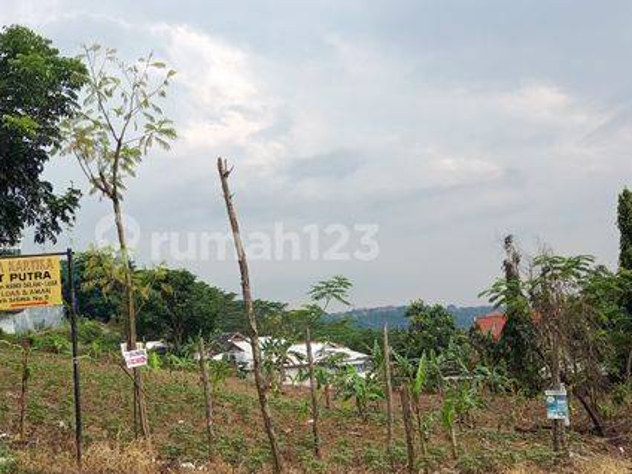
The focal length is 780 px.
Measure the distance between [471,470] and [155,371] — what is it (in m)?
17.5

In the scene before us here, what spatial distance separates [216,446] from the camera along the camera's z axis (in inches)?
578

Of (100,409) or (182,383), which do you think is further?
(182,383)

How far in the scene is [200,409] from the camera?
19.8 m

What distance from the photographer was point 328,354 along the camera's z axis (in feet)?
77.4

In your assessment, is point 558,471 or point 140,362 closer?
point 140,362

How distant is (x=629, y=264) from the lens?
92.1ft

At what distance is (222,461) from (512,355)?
57.3ft

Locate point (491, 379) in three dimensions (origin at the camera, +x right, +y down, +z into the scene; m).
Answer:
(4.72, 3.87, 21.88)

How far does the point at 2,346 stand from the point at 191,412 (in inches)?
664

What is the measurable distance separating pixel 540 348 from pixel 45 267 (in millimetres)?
12660

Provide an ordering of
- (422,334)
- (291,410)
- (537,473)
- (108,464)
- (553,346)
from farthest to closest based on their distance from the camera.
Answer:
(422,334) → (291,410) → (553,346) → (537,473) → (108,464)

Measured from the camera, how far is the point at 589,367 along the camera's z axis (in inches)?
820

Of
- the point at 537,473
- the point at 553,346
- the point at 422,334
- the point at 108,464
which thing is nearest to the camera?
the point at 108,464

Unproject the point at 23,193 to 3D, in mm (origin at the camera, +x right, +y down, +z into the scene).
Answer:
(-6006, -905, 15603)

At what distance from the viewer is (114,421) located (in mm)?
16667

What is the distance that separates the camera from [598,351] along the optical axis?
875 inches

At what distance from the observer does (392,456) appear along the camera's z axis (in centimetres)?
1431

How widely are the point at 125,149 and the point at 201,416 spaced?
7781 mm

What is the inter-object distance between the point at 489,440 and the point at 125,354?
10.5 metres

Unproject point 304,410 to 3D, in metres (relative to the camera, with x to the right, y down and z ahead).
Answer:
(-0.30, 4.42, 19.98)

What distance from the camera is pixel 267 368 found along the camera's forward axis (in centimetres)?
2286

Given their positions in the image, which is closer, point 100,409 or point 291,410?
point 100,409
